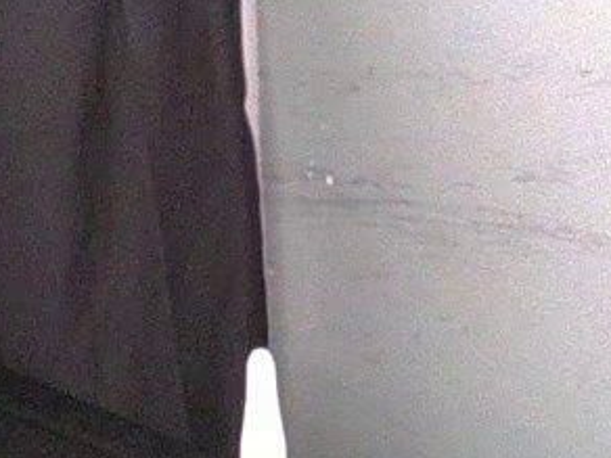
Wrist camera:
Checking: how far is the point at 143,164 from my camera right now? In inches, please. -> Roughly 36.5 in.
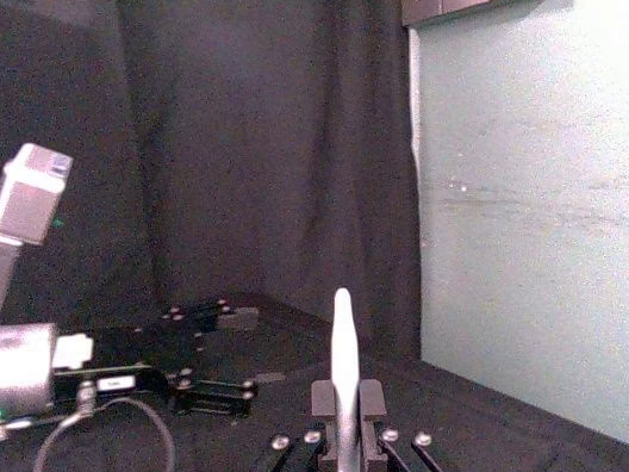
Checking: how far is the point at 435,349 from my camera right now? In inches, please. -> Roughly 37.6 in.
